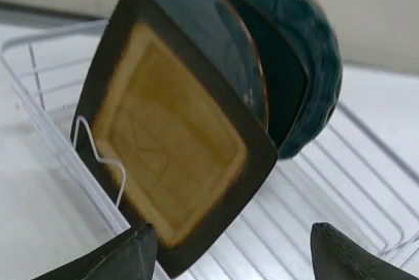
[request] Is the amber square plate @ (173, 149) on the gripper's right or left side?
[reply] left
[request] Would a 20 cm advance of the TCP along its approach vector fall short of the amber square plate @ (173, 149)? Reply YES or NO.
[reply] NO
